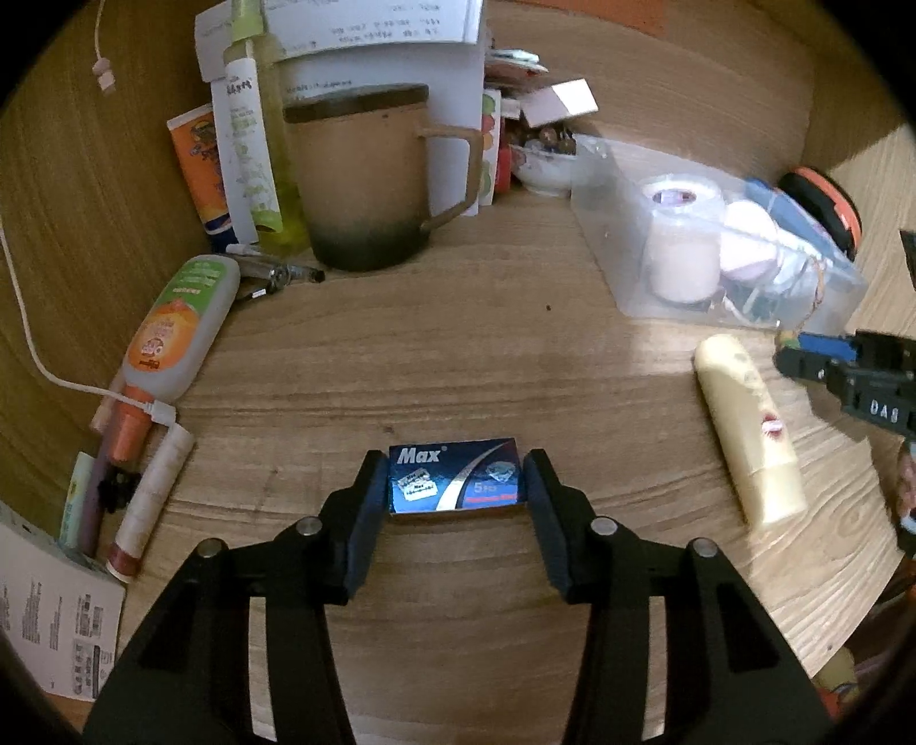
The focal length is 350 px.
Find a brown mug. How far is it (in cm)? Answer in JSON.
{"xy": [358, 143], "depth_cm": 14.9}
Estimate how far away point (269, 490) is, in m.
0.124
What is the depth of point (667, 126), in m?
0.296
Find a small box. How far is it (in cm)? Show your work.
Position in the image: (443, 477)
Edge pixels: (452, 442), (456, 510)
Size in pixels = sqrt((456 - 452)^2 + (510 - 442)^2) = 68 px
Actual size ≈ 2.3 cm
Depth = focal length * actual size / size in pixels = 350 * 2.3 / 68 = 11.8 cm
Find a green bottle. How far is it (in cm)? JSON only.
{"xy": [252, 133], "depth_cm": 16.1}
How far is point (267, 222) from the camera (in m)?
0.214
